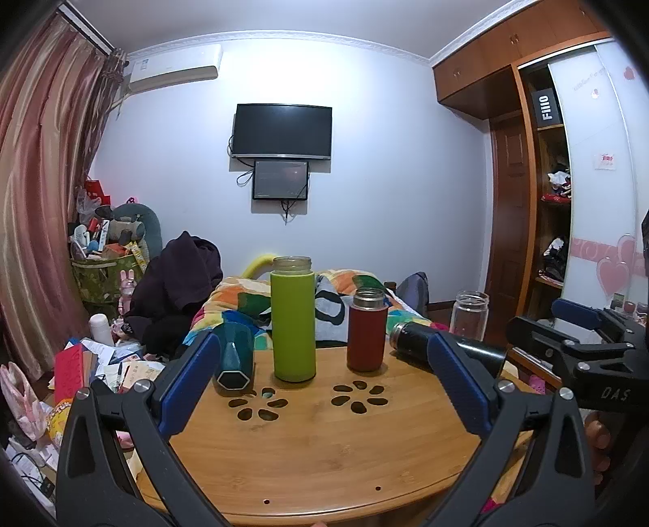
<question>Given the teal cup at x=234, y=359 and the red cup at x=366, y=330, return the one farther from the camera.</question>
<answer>My answer is the red cup.</answer>
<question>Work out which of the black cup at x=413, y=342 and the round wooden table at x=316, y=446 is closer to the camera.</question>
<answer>It looks like the round wooden table is nearer.</answer>
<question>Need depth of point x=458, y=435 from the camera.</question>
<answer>That's 20.5 centimeters.</answer>
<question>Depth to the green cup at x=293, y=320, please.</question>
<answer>Approximately 33.1 centimeters.</answer>
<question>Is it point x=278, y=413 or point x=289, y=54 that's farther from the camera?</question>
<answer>Point x=289, y=54 is farther.</answer>
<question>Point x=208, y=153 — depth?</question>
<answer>It's roughly 164.9 centimeters from the lens.</answer>
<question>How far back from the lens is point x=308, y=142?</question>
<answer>Around 173.6 centimeters.</answer>
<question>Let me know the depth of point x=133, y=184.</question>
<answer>About 153.4 centimeters from the camera.</answer>
